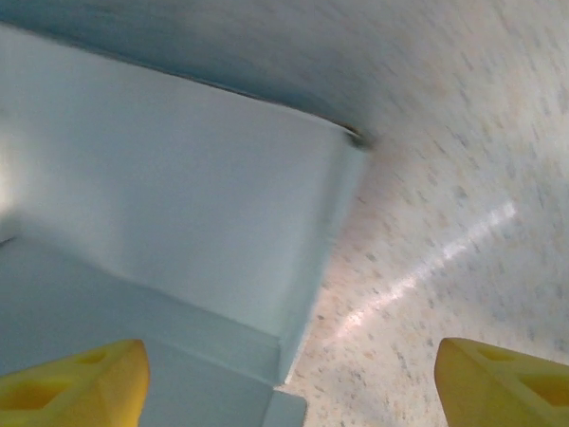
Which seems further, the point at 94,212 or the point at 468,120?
the point at 94,212

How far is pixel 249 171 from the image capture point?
18.3cm

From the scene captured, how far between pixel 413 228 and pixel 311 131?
0.07 m

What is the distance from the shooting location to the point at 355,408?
21.9 cm

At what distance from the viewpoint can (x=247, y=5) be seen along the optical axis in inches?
6.18

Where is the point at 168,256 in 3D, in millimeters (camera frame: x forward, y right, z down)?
(214, -67, 25)

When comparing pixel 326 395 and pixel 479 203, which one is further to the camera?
pixel 326 395

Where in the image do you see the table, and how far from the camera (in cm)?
(426,269), 17.8 cm

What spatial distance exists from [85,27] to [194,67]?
58 mm

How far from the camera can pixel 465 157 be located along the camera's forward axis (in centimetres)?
15.6

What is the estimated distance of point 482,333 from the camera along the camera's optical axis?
18.2 cm

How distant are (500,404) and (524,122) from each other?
0.12 metres

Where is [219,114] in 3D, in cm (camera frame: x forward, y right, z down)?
(17.7, -3.1, -4.7)

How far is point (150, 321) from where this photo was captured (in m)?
0.21

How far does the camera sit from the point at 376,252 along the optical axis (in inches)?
7.14

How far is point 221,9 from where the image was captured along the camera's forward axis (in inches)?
6.29

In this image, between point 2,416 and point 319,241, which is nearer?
point 2,416

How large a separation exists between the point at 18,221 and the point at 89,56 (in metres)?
0.12
